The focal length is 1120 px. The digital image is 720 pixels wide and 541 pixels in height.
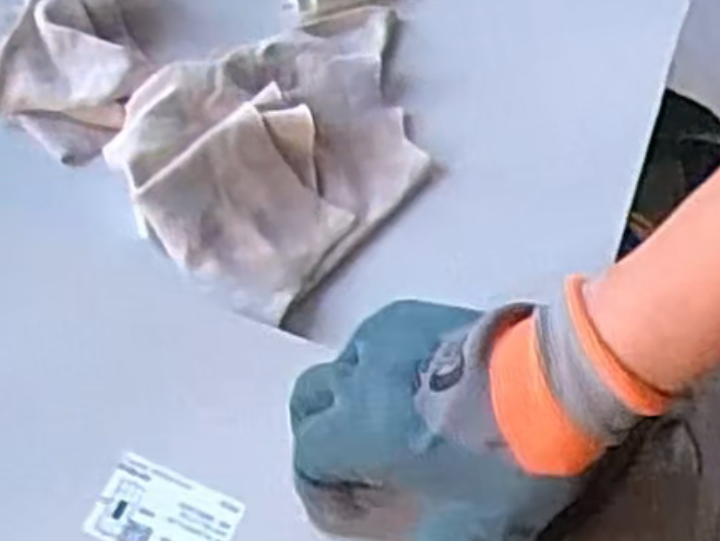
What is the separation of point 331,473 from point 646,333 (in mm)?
139

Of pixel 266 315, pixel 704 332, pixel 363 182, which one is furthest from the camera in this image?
pixel 363 182

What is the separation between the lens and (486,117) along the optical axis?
651 mm

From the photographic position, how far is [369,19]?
0.669 meters

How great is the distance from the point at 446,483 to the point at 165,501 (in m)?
0.141

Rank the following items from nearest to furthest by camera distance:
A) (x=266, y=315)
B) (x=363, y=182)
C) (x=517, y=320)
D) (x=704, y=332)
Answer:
(x=704, y=332), (x=517, y=320), (x=266, y=315), (x=363, y=182)

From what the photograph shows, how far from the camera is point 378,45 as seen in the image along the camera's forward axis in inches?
25.72

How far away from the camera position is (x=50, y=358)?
55.1 cm

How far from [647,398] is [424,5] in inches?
13.91

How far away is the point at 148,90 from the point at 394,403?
25.3 centimetres

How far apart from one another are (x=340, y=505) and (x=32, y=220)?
0.766 ft

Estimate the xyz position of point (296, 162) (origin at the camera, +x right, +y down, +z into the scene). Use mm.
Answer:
(-34, -58, 595)

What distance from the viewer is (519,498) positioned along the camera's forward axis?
1.399 feet

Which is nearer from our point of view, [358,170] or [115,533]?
[115,533]

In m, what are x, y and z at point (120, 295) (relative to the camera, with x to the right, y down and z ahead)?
(-0.123, 0.013, 0.570)

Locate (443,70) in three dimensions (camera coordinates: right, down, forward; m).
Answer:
(0.049, -0.118, 0.664)

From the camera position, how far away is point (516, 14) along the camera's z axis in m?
0.691

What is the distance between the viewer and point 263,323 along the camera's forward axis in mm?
553

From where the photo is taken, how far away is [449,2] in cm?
69.1

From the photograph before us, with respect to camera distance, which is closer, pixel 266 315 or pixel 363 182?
pixel 266 315

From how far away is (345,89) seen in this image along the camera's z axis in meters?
0.635

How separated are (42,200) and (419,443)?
279 mm

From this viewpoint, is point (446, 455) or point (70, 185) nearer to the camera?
point (446, 455)
